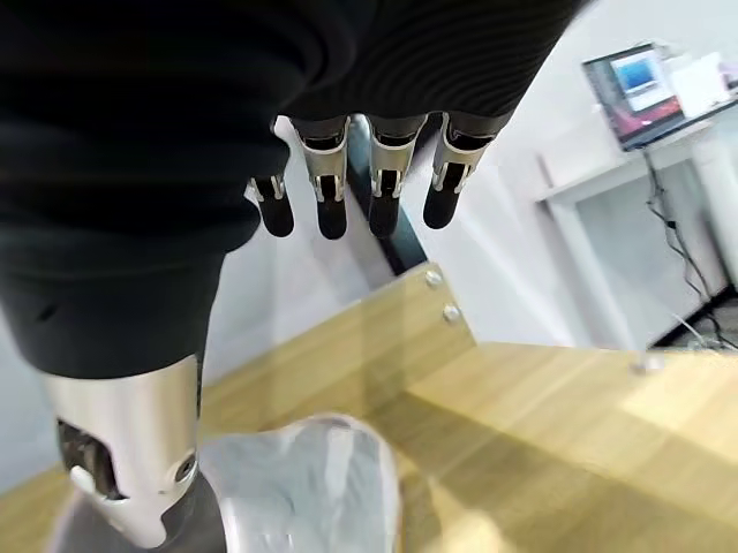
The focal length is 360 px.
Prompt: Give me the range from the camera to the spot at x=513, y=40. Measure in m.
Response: 0.063 m.

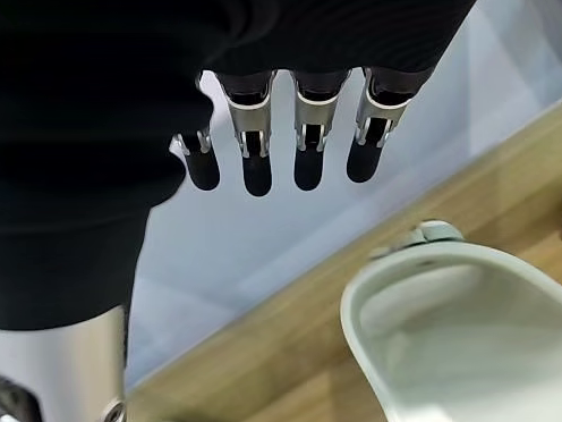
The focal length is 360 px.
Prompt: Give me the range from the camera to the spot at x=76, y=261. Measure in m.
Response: 0.061 m.

